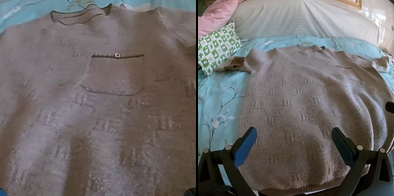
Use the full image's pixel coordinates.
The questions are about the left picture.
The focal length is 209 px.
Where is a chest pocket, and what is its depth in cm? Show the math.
Position in the image: (114, 74)
Endpoints: (86, 74), (142, 74)
Size in the image = 142 - 86 = 56 px
True size ≈ 6.8 cm
Distance = focal length · true size / size in the image = 209 · 6.8 / 56 = 25.4 cm
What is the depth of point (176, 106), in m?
0.193
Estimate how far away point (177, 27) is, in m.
0.276
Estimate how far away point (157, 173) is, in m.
0.159
